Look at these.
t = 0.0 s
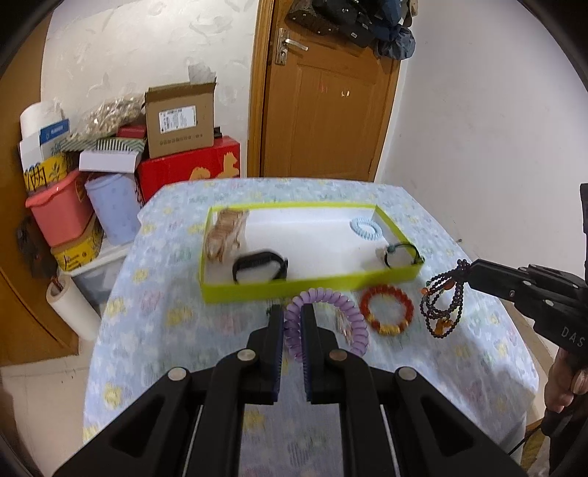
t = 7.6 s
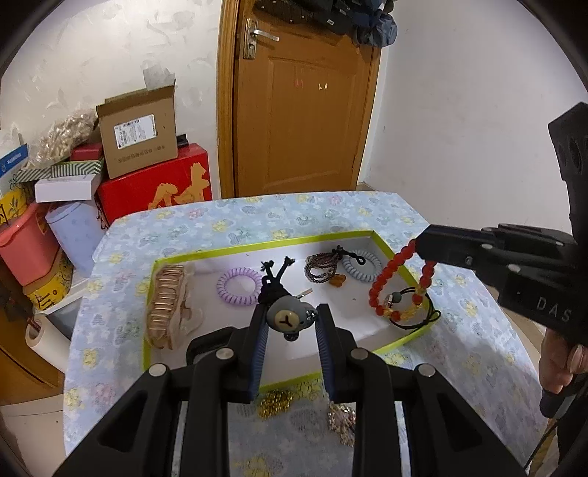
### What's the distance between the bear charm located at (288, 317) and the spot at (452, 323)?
24.3 centimetres

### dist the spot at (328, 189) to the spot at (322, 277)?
116.2 centimetres

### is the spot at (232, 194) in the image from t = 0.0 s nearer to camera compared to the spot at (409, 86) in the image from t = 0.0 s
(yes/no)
Yes

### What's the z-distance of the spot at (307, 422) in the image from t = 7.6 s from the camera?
14.5 centimetres

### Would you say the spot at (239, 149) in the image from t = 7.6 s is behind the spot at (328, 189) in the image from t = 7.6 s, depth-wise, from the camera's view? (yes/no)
No

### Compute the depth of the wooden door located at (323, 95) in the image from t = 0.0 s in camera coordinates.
89.4 centimetres

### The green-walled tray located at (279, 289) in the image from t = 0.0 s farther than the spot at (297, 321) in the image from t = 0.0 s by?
10.7 centimetres

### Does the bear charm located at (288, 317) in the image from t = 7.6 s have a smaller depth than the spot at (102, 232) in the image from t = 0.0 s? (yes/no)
Yes

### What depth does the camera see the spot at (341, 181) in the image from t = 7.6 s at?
135.3 centimetres

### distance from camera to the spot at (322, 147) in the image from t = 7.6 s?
109.3 centimetres

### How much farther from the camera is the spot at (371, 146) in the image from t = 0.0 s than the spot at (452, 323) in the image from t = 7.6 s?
104.0 centimetres

